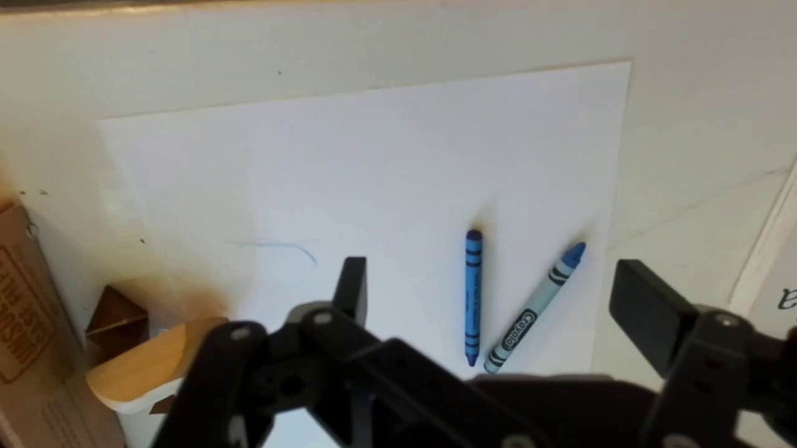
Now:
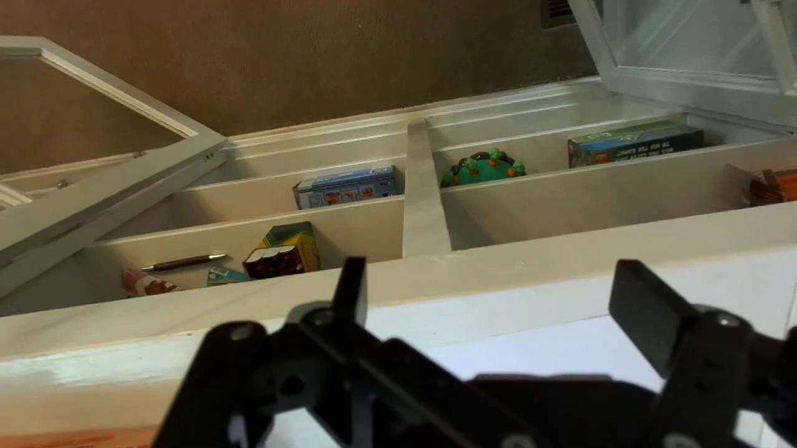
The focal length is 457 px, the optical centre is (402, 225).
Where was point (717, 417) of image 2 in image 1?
on the gripper
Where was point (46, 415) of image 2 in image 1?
out of view
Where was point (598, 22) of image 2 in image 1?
out of view
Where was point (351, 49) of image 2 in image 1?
out of view
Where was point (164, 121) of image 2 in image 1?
out of view
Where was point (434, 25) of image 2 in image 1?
out of view
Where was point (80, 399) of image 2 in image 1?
out of view
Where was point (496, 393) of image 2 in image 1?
on the gripper
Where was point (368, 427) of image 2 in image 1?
on the gripper
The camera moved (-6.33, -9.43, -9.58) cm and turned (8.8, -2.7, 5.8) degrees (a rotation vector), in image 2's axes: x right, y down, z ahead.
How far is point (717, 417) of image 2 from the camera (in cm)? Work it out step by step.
In image 1: it moves with the camera, so can't triangulate
Depth ≈ 7.5 cm
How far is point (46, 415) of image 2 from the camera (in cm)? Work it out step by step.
In image 1: out of view, so can't triangulate
Depth ≈ 31.8 cm
